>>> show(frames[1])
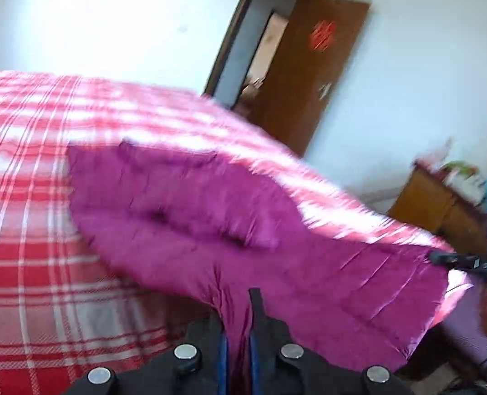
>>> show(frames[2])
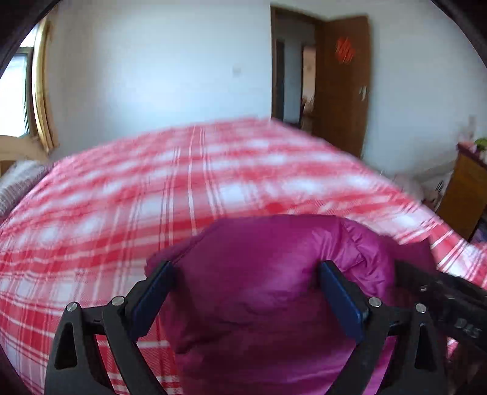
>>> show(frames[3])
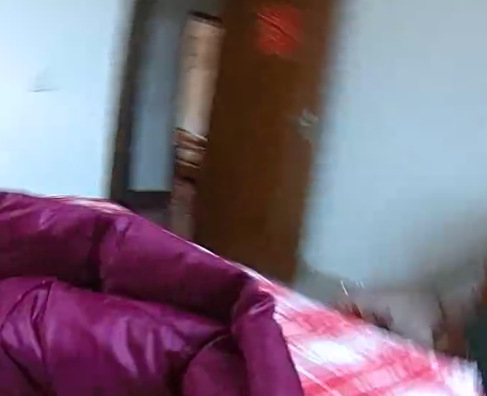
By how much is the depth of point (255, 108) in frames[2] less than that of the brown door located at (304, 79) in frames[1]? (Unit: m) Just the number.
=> 0.62
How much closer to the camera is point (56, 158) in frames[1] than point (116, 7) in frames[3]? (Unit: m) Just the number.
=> 1.83
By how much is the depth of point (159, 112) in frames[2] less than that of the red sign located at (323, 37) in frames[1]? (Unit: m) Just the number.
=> 0.69
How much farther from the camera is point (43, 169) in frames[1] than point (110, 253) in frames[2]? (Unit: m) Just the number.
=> 0.15
